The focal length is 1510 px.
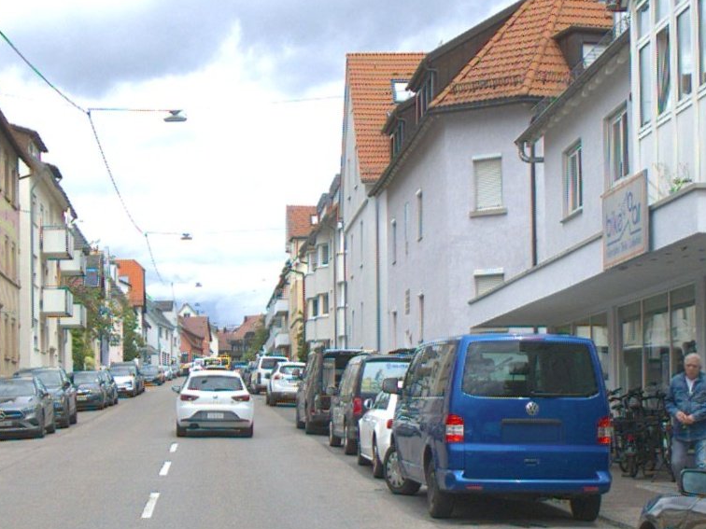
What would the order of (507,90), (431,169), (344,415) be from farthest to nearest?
(431,169)
(507,90)
(344,415)

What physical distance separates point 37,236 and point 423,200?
3137 centimetres

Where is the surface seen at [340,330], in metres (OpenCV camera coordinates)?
(-0.67, 3.38, 79.98)

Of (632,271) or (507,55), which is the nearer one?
(632,271)

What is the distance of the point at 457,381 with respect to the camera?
1597cm

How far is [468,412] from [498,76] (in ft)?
87.9

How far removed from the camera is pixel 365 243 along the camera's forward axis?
203 feet

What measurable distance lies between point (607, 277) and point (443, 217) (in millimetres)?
21177

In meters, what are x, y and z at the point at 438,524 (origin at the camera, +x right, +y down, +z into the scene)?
(0.88, 2.57, 15.54)

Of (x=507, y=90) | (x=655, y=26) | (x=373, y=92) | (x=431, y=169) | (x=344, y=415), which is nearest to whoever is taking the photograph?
(x=655, y=26)

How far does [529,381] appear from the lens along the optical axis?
1593 centimetres

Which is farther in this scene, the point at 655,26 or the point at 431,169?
the point at 431,169

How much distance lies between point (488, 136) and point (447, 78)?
3.62m

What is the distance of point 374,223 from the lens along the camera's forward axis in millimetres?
60474

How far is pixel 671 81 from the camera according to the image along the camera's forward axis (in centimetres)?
1978

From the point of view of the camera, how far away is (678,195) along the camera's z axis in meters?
17.6

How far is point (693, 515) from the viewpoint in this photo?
25.8ft

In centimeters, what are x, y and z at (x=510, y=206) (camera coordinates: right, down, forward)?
(415, -144, 4051)

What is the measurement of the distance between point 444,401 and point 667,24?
6794mm

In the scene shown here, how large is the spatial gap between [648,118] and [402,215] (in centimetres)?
2947

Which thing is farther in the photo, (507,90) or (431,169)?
(431,169)

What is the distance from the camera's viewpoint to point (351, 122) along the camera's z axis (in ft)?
220

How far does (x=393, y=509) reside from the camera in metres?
17.3
